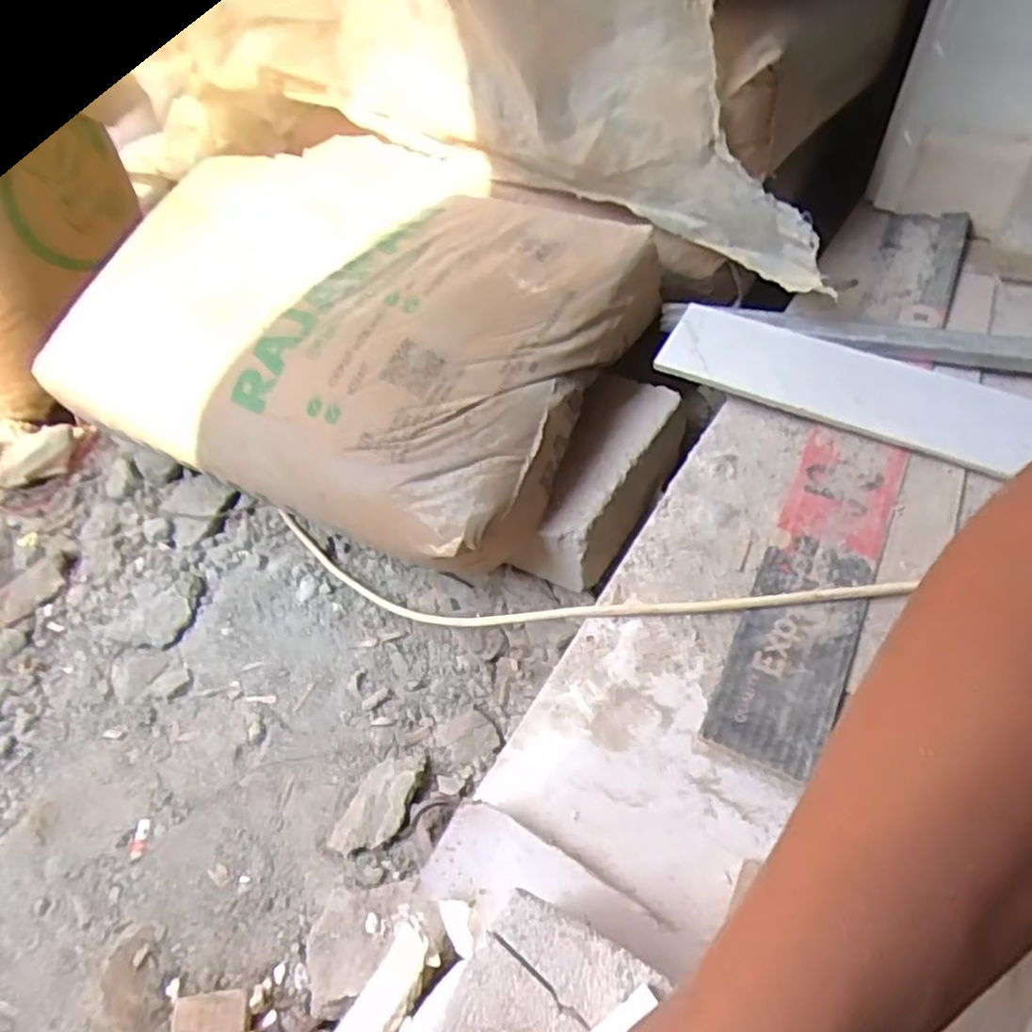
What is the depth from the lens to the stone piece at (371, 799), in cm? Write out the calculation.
Edges: (412, 754), (348, 856)
Physical size across the view: about 8.8 cm
Size in the image = sqrt((412 - 348)^2 + (856 - 754)^2) = 120 px
Focal length: about 700 px
Distance from the camera = focal length * physical size / size in the image = 700 * 8.8 / 120 = 51.3 cm
